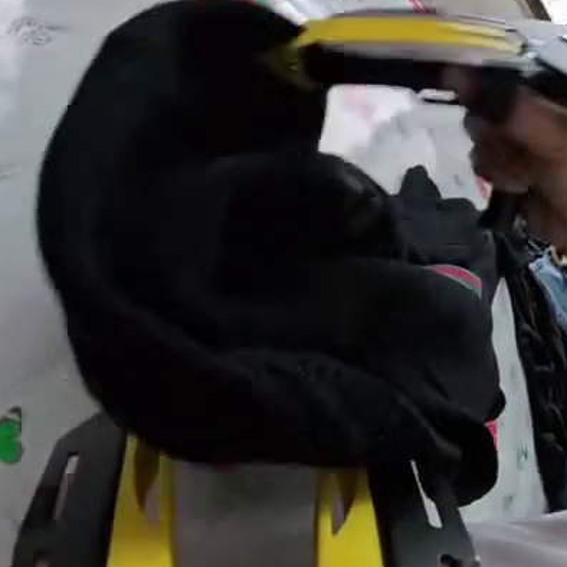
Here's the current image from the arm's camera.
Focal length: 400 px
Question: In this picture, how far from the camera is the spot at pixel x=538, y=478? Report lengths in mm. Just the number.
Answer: 986

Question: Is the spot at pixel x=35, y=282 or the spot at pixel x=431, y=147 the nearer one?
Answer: spot at pixel x=35, y=282

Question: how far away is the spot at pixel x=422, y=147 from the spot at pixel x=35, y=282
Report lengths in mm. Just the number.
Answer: 941

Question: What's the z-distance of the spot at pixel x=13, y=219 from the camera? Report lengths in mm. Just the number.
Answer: 289

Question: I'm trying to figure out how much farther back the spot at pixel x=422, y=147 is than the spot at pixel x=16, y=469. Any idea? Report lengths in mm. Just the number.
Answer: 760

